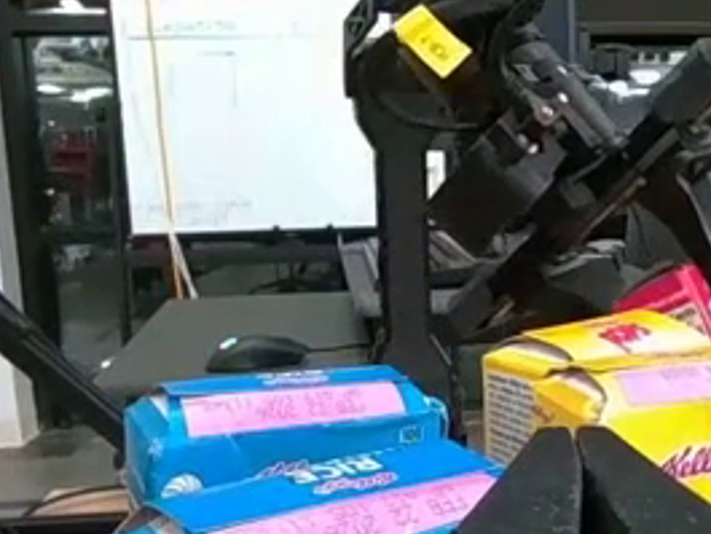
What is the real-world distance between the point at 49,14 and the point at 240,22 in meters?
0.863

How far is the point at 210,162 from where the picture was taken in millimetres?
3800

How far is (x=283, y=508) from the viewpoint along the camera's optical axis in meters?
0.155

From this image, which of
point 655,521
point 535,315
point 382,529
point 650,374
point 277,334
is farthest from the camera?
point 277,334

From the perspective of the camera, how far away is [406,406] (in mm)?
229

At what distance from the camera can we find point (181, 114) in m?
3.806

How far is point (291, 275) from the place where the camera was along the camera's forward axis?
148.93 inches

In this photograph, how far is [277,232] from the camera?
3.786 meters

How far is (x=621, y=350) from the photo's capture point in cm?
25.3

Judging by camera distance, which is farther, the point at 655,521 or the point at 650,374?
the point at 650,374

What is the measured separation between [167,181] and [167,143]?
0.509 ft

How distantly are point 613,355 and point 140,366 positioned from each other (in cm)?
108.5

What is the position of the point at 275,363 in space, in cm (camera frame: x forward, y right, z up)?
(120.0, -10.3, -13.2)

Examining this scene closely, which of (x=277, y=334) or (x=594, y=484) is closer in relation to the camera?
(x=594, y=484)

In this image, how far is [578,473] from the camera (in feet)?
0.280

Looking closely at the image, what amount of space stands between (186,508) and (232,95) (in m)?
3.719

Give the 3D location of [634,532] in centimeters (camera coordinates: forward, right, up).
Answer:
(7.1, 2.4, -2.3)

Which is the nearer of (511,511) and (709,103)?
(511,511)

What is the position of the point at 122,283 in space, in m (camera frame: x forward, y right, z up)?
(3.940, -0.974, -0.076)

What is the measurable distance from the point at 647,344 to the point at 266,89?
3.603m

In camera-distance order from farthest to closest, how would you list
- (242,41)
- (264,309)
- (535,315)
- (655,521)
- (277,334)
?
(242,41) → (264,309) → (277,334) → (535,315) → (655,521)

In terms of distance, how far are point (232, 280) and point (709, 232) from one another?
353.4 centimetres

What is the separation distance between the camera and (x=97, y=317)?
4.087m
